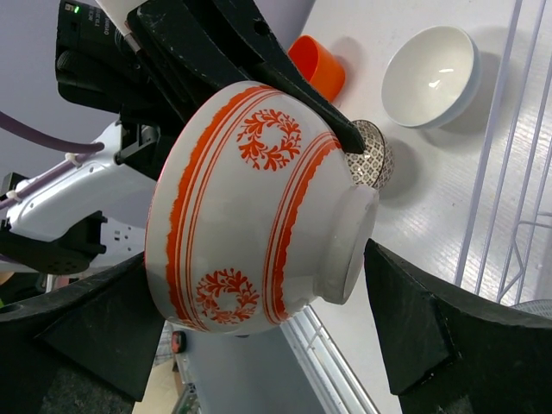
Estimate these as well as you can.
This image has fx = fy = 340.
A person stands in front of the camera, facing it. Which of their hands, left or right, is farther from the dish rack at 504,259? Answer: right
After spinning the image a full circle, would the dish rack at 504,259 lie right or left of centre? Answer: right
